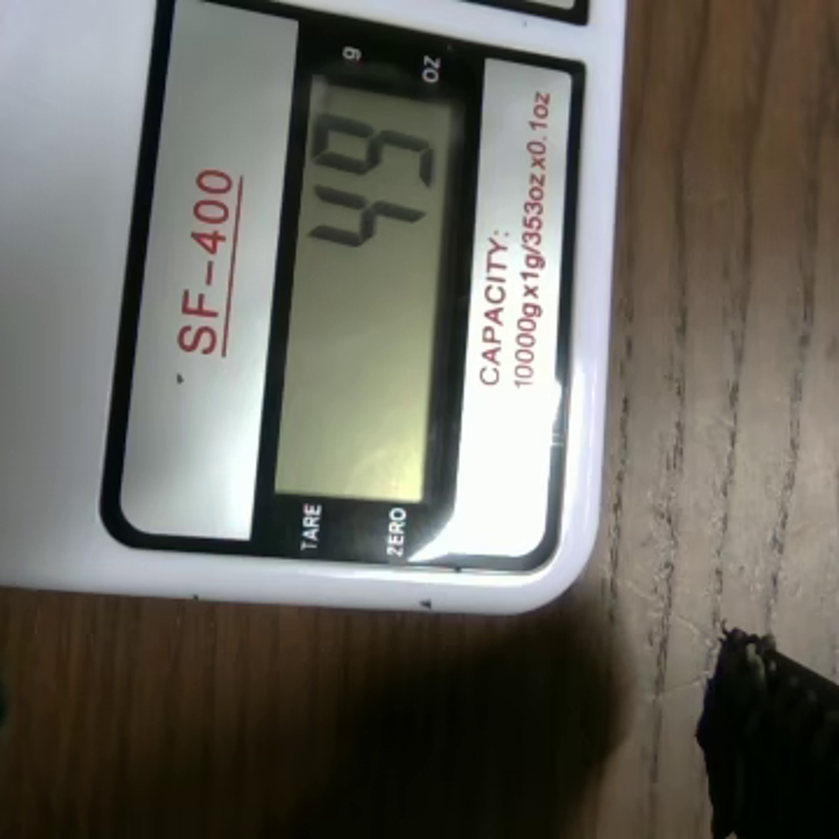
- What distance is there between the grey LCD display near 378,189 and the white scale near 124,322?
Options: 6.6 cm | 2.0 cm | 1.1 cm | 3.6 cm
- 3.6 cm
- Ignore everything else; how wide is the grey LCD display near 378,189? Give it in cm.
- 1.8 cm
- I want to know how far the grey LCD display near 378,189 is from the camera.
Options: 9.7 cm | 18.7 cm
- 9.7 cm
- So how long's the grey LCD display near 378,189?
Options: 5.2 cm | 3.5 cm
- 5.2 cm
